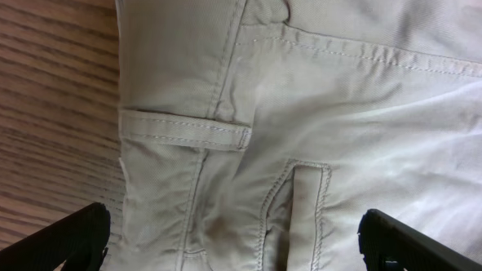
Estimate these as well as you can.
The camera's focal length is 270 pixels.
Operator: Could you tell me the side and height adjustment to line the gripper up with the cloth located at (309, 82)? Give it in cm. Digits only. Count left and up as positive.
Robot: -3.9, +3.1
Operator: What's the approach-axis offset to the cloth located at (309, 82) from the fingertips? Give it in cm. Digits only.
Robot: 6.4
